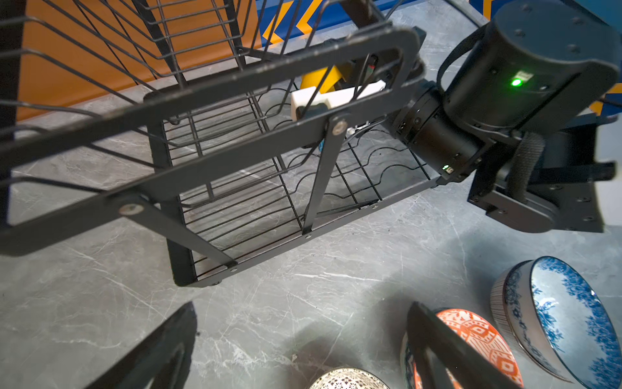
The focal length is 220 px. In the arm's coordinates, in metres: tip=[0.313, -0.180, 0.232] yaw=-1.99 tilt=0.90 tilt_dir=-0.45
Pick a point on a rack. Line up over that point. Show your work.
Rack: pixel (212, 170)
Spot straight below the gripper: (295, 304)
Offset right in the image: about -0.040 m
Offset up in the image: about 0.056 m
Image right, in the arm's axes = (cos(yaw), sin(yaw)) = (cos(-1.99), sin(-1.99)) = (-0.407, -0.913)
Image up, in the arm's axes = (-sin(yaw), cos(yaw)) = (0.913, -0.407)
Move = offset right * image right + offset up * image up = -0.040 * (-0.407, -0.913) + 0.056 * (0.913, -0.407) = (0.067, 0.014) m
Target = tip + move = (0.313, -0.180) + (0.067, 0.014) = (0.380, -0.166) m
Length of the move = sqrt(0.067^2 + 0.014^2) = 0.068 m
Already lined up (within 0.02 m)? 0.068 >= 0.02, so no
